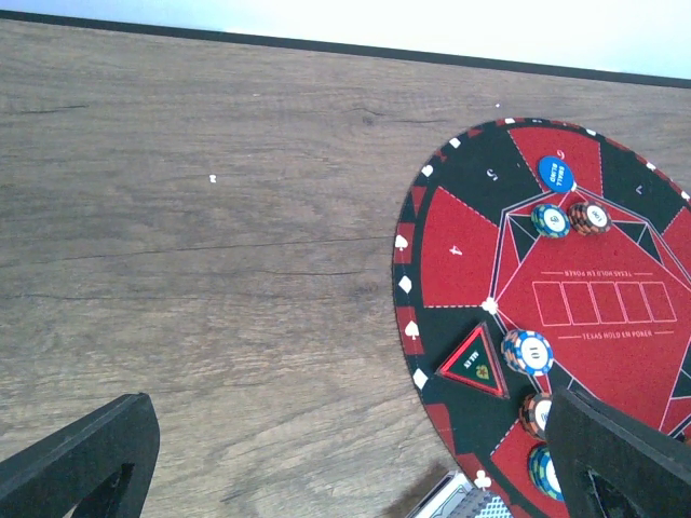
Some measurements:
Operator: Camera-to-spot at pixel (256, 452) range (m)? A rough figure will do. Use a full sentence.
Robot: From the lens, the spot at pixel (256, 452) is about 0.30 m away.
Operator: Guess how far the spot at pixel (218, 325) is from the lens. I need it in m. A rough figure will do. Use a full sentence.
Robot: The range from the camera to the spot at pixel (218, 325) is 0.33 m.
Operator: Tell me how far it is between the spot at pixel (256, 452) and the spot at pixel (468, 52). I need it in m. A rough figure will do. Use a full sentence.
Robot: As the crow flies, the spot at pixel (256, 452) to the spot at pixel (468, 52) is 0.54 m.
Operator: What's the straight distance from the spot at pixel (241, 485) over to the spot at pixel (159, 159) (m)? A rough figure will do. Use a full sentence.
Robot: Taking depth into account, the spot at pixel (241, 485) and the spot at pixel (159, 159) are 0.27 m apart.
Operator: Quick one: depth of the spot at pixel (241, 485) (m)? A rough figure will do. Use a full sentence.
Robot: Looking through the camera, the spot at pixel (241, 485) is about 0.29 m away.
